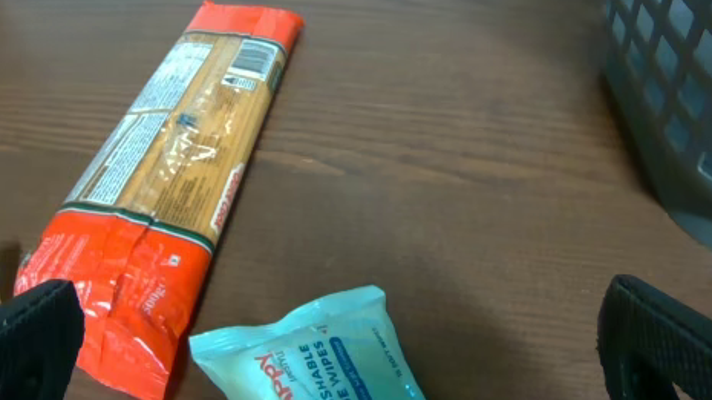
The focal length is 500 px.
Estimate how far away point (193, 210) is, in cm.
26.1
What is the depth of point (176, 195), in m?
0.264
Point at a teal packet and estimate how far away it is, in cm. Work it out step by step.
Pixel: (320, 360)
Opposite edges: (190, 347), (398, 347)
Span in pixels = 398 - 190 = 208 px
Physical span ≈ 8.1 cm
Distance from the camera = focal length · physical span / span in pixels = 500 · 8.1 / 208 = 19.5 cm
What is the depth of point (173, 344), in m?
0.210
